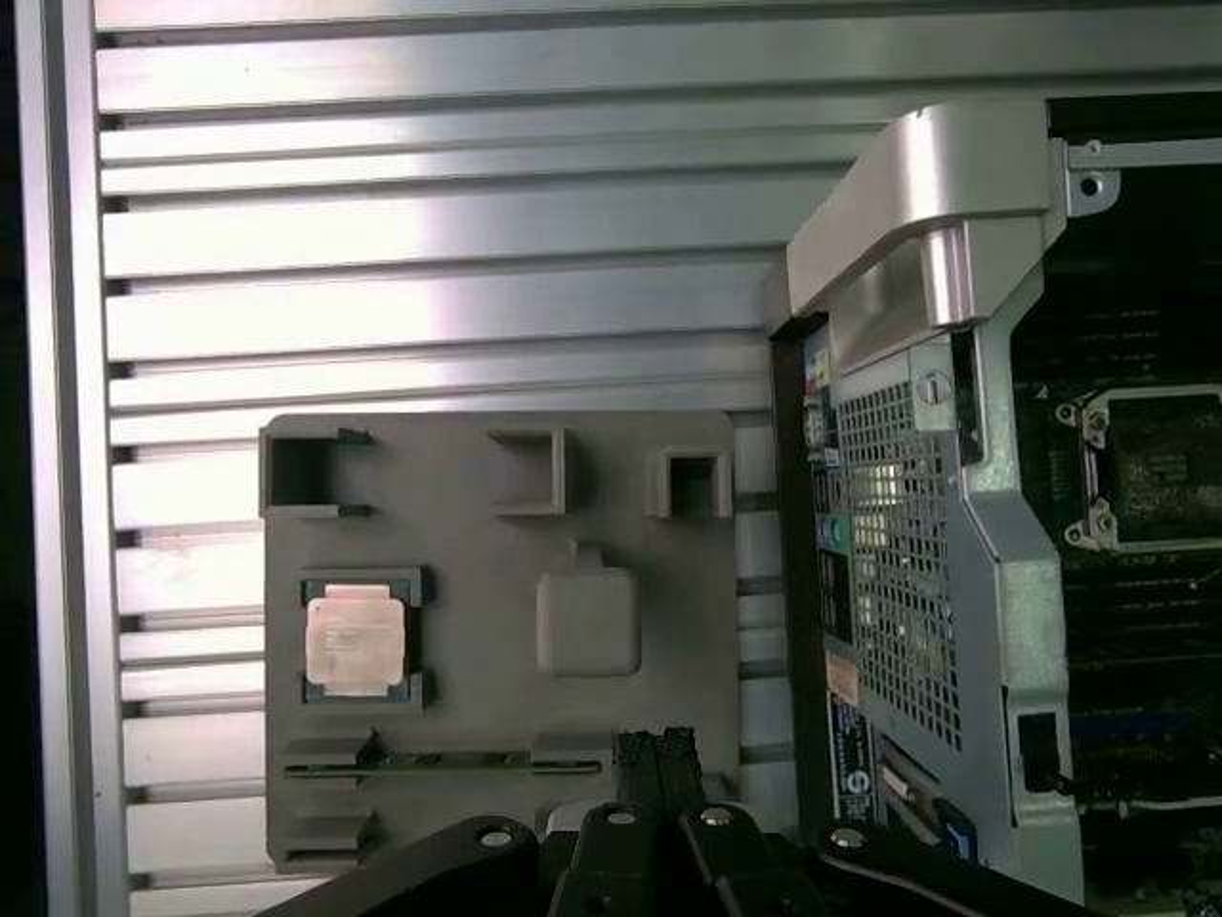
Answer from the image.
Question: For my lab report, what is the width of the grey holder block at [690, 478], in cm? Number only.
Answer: 3.6

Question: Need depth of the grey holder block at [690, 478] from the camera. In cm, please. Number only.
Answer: 34.3

